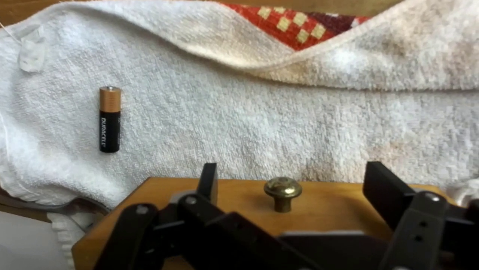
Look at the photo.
If the camera's axes are x right, y down, z forward, what are the coordinates of the copper-topped black battery relative to the camera, in cm?
=> (-9.6, -0.7, 20.0)
